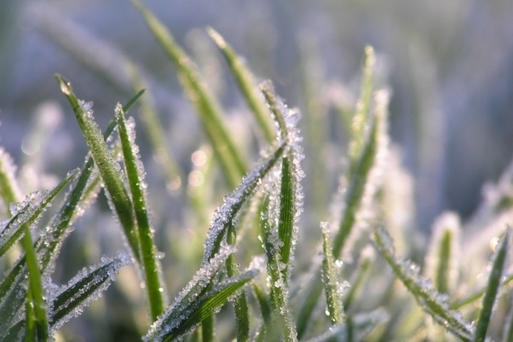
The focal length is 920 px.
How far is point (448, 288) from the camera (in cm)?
17.3
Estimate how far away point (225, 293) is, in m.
0.127
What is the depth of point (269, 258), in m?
0.130
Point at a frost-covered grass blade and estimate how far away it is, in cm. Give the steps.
Location: (141, 212)
Endpoints: (120, 105), (156, 317)
Apparent size = sqrt((156 - 120)**2 + (317 - 105)**2) = 215 px
True size ~ 3.2 cm
Distance from the camera = focal length * true size / apparent size = 920 * 3.2 / 215 = 13.7 cm
